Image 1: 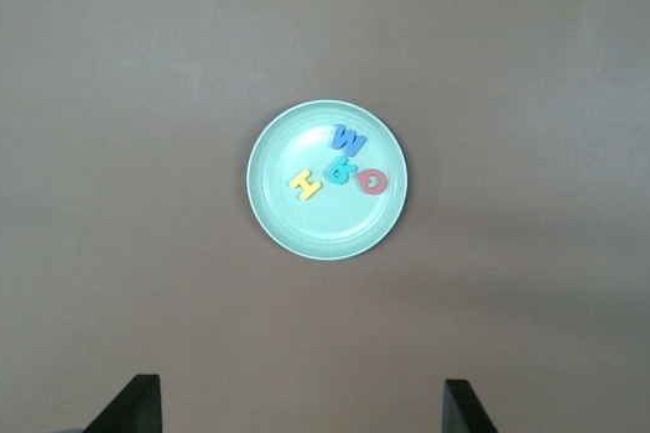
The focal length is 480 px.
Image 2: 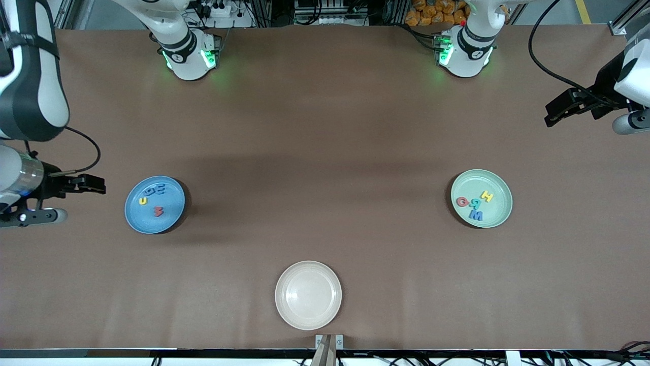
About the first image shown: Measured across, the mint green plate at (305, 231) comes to one hundred ninety-nine millimetres.
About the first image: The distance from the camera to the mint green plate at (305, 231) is six hundred twenty-seven millimetres.
